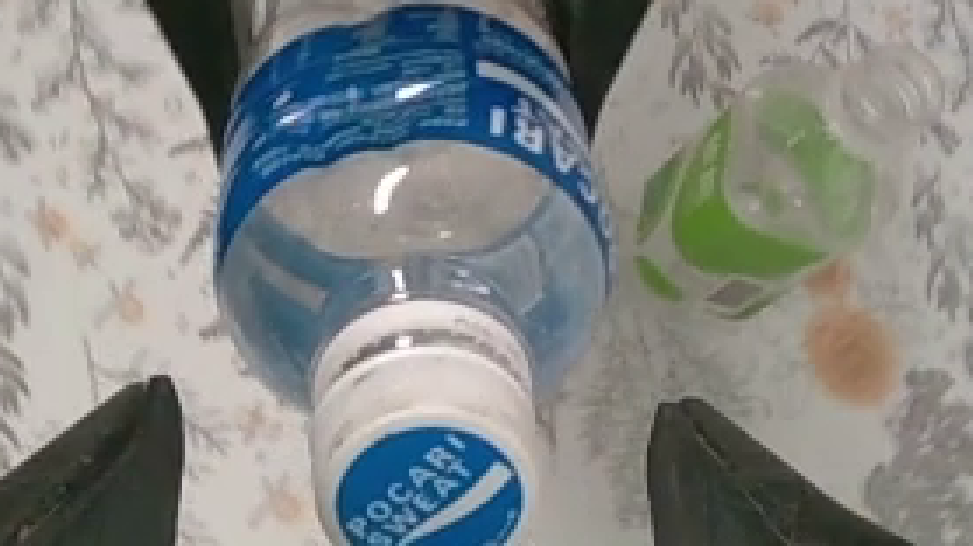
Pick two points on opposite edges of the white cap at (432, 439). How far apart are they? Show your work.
Physical size ≈ 2.9 cm
Endpoints: (313, 439), (540, 439)
Size in pixels = 540 − 313 = 227 px
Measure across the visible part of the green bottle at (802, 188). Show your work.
Physical size ≈ 6.2 cm
Endpoints: (727, 109), (855, 244)
Size in pixels = √((855 − 727)² + (244 − 109)²) = 186 px
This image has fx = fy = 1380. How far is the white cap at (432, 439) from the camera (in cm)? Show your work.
Depth = focal length × physical size / size in pixels = 1380 × 2.9 / 227 = 17.6 cm
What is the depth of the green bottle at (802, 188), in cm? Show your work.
Depth = focal length × physical size / size in pixels = 1380 × 6.2 / 186 = 46.0 cm
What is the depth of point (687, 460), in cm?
12.8
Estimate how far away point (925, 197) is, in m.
0.61
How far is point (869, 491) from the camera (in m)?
0.55
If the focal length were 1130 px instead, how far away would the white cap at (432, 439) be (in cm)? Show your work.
Depth = focal length × physical size / size in pixels = 1130 × 2.9 / 227 = 14.4 cm
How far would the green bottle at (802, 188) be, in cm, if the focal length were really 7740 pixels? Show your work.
Depth = focal length × physical size / size in pixels = 7740 × 6.2 / 186 = 258.0 cm
